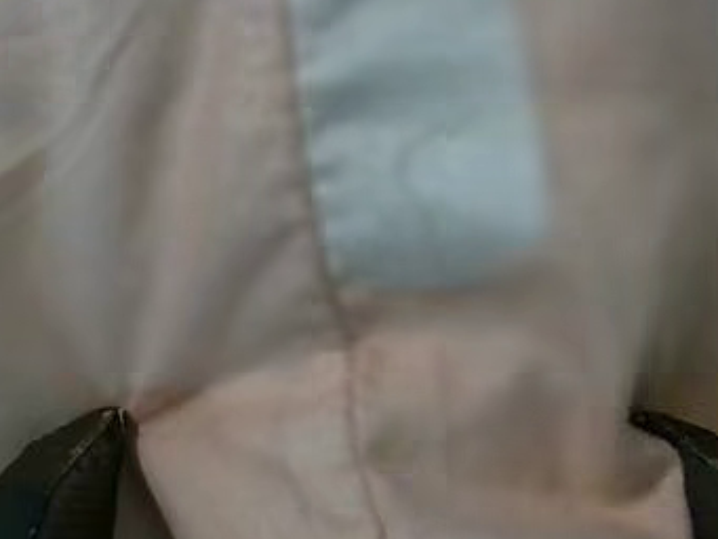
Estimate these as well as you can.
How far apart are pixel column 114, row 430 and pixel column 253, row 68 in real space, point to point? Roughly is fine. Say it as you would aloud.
four centimetres

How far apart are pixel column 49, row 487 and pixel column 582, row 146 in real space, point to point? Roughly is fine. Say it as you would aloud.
seven centimetres

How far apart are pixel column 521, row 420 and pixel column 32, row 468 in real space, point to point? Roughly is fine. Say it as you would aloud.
five centimetres

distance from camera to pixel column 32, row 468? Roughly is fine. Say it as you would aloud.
eight centimetres

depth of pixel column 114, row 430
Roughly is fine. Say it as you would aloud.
ten centimetres

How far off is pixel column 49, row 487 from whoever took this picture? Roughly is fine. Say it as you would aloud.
eight centimetres

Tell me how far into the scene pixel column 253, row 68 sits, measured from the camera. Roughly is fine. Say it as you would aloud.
nine centimetres

